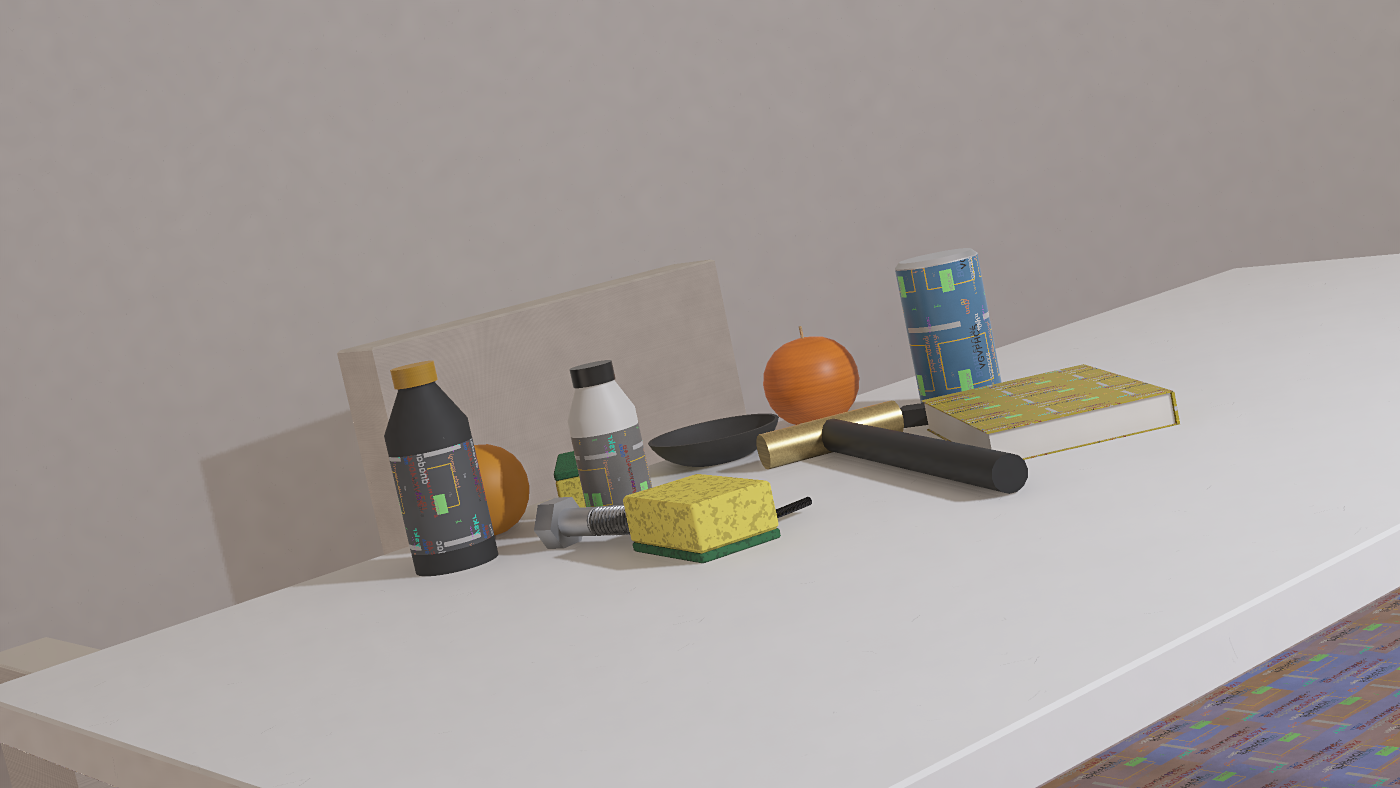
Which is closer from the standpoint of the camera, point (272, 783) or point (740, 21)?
point (272, 783)

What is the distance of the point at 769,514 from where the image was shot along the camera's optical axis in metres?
1.17

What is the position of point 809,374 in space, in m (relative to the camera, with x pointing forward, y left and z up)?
(1.532, -0.088, 0.016)

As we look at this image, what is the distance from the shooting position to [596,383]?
1300 millimetres

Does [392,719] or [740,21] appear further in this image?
[740,21]

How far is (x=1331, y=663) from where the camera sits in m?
3.13

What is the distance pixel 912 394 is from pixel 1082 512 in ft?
1.83

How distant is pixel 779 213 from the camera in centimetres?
426.8

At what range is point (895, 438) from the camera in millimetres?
1299

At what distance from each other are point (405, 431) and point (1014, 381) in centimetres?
46.7

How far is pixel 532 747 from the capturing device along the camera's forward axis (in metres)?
0.85

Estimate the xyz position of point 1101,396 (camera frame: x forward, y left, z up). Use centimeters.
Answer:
(129.7, -27.4, -0.2)

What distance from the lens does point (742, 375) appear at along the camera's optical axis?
14.013 ft

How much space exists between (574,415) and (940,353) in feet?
1.09

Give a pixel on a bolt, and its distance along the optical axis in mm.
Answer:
[576,522], 1269 mm

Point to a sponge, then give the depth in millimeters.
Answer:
(702,517), 1147 millimeters

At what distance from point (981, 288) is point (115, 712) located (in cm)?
73.8

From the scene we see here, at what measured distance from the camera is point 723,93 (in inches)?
165.85

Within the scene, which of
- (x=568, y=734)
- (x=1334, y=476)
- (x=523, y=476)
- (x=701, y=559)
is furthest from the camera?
(x=523, y=476)
